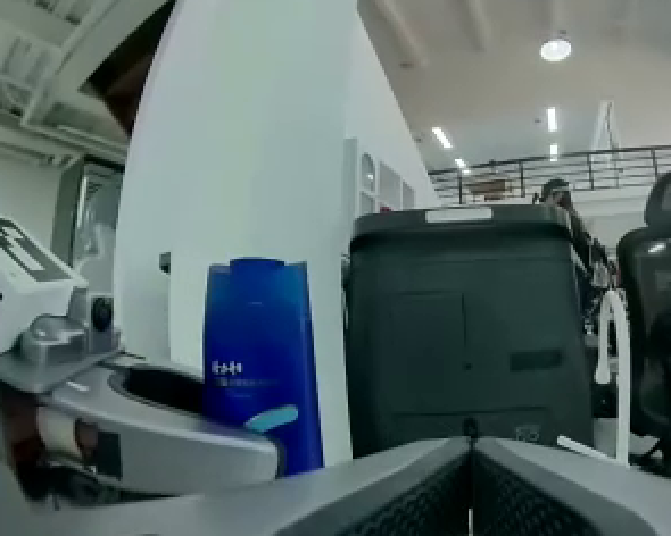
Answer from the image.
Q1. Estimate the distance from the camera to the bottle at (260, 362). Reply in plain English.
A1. Looks like 16.6 centimetres.

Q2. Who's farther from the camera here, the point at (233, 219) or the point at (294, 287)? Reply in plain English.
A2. That would be the point at (233, 219).

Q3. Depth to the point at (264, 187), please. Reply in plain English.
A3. Depth: 57.2 centimetres.

